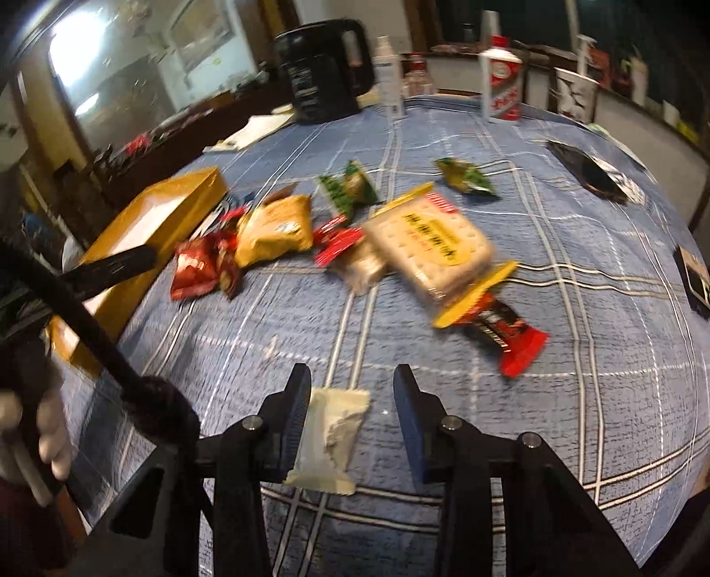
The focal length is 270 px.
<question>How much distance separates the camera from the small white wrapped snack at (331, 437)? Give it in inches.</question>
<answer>Approximately 5.0 inches.</answer>
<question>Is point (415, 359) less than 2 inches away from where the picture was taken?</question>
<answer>No.</answer>
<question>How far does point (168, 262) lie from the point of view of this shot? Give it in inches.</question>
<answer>Approximately 10.3 inches.</answer>
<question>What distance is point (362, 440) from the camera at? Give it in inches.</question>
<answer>Approximately 5.0 inches.</answer>
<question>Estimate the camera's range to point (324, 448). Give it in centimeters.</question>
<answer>Approximately 12.4 centimeters.</answer>
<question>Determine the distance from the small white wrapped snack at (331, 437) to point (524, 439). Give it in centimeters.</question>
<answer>Approximately 9.4 centimeters.</answer>
